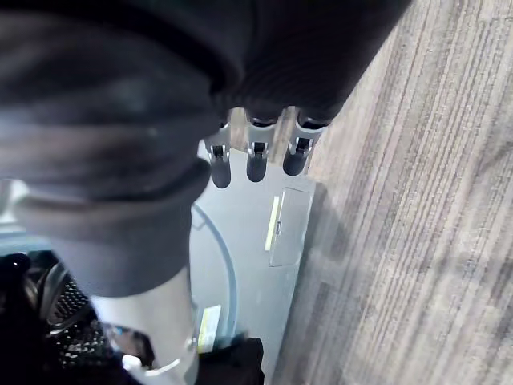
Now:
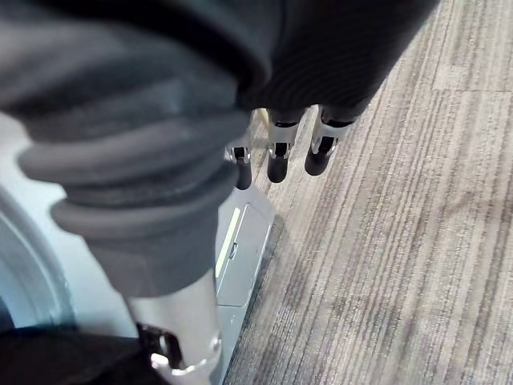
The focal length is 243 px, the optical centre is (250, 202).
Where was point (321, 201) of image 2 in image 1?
[359, 166]
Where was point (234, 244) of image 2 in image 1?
[278, 222]
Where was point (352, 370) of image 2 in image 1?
[387, 307]
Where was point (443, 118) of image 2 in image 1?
[488, 57]
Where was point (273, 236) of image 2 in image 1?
[317, 202]
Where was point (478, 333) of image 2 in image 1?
[504, 279]
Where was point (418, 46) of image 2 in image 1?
out of view
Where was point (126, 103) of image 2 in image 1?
on the gripper
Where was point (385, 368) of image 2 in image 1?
[415, 305]
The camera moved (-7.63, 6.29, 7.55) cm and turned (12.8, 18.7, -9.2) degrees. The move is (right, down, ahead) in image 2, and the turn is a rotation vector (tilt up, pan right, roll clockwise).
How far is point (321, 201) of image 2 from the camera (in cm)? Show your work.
Match in image 1: (359, 166)
Lens distortion: small
Without the rotation = (359, 166) rotated by (-12.8, -18.7, 9.2) degrees = (273, 232)
Parallax in x = 273 − 321 = -48 px
Pixels from centre = 273 − 250 = 23 px
Depth = (focal length × move right − pixels from centre × move ahead) / parallax = (243 × (-7.63) − 23 × 7.55) / (-48) = (-1854.09 − 173.65) / (-48) = -2027.74 / (-48) = 42.2 cm
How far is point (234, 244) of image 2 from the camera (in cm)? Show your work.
Match in image 1: (278, 222)
Lens distortion: small
Without the rotation = (278, 222) rotated by (-12.8, -18.7, 9.2) degrees = (189, 278)
Parallax in x = 189 − 234 = -45 px
Pixels from centre = 189 − 250 = -61 px
Depth = (focal length × move right − pixels from centre × move ahead) / parallax = (243 × (-7.63) − (-61) × 7.55) / (-45) = (-1854.09 − (-460.55)) / (-45) = -1393.54 / (-45) = 31.0 cm
